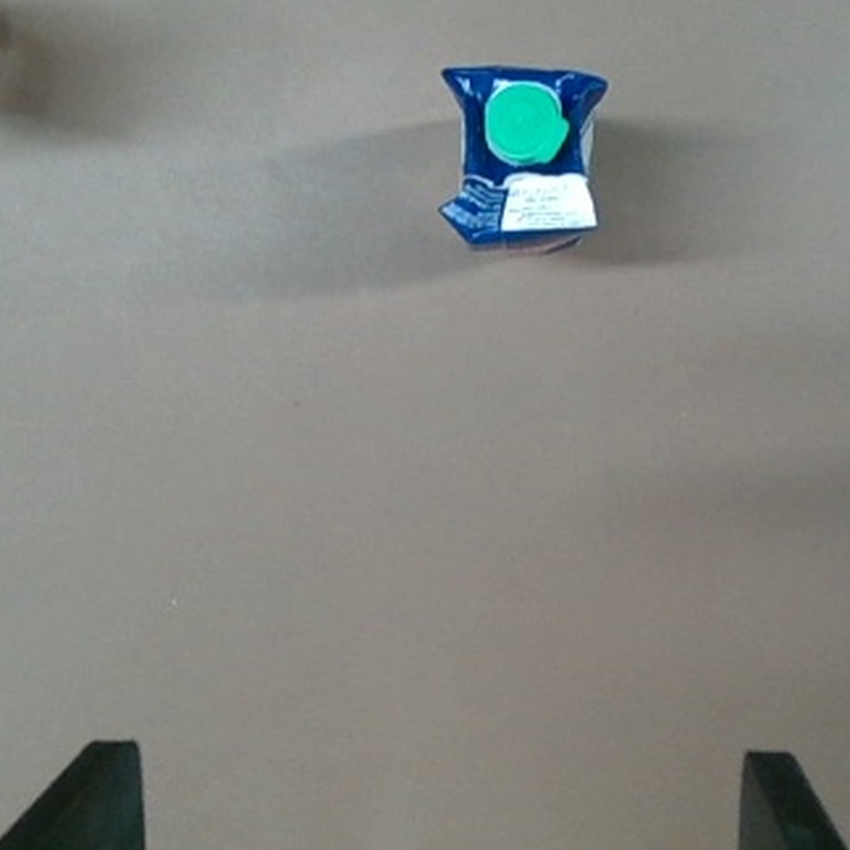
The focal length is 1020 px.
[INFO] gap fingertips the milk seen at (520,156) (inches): 11.8
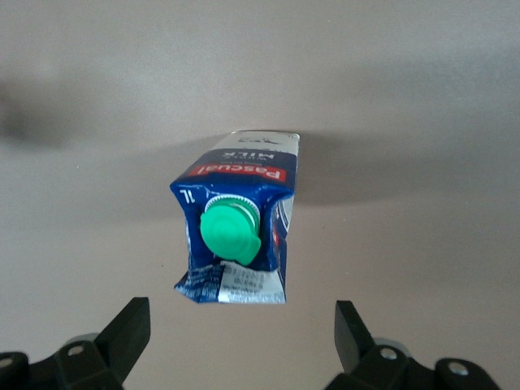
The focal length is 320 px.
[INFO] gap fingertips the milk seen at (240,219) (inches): 2.0
